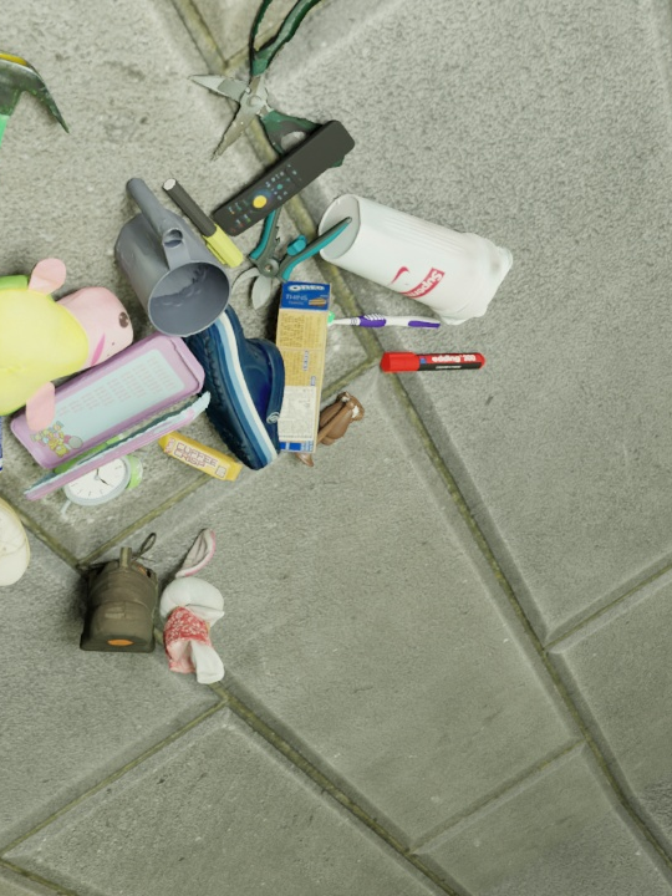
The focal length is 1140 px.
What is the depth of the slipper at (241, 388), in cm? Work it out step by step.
Edges: (225, 308), (269, 463)
Real size parallel to the image plane: about 17.3 cm
Size in pixels = sqrt((269 - 225)^2 + (463 - 308)^2) = 161 px
Depth = focal length * real size / size in pixels = 1140 * 17.3 / 161 = 122.5 cm
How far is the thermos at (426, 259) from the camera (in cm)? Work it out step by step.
Edges: (326, 208), (494, 296)
Real size parallel to the image plane: about 20.2 cm
Size in pixels = sqrt((494 - 326)^2 + (296 - 208)^2) = 190 px
Depth = focal length * real size / size in pixels = 1140 * 20.2 / 190 = 121.2 cm
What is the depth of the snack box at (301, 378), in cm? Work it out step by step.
Edges: (307, 281), (289, 451)
Real size parallel to the image plane: about 19.1 cm
Size in pixels = sqrt((307 - 289)^2 + (451 - 281)^2) = 171 px
Depth = focal length * real size / size in pixels = 1140 * 19.1 / 171 = 127.3 cm
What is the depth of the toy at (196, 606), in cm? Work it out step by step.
Edges: (201, 530), (201, 683)
Real size parallel to the image plane: about 18.8 cm
Size in pixels = 683 - 530 = 153 px
Depth = focal length * real size / size in pixels = 1140 * 18.8 / 153 = 140.1 cm
